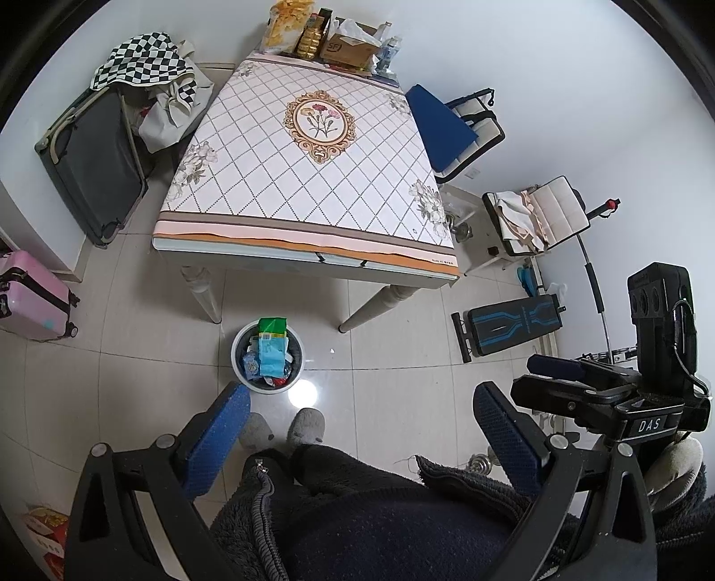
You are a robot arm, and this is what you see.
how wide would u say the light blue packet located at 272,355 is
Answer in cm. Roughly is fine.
10
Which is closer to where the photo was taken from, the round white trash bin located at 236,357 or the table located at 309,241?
table
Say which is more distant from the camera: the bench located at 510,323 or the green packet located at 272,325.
bench
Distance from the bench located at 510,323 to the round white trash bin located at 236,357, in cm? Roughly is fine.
156
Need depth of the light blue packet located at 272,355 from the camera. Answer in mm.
853
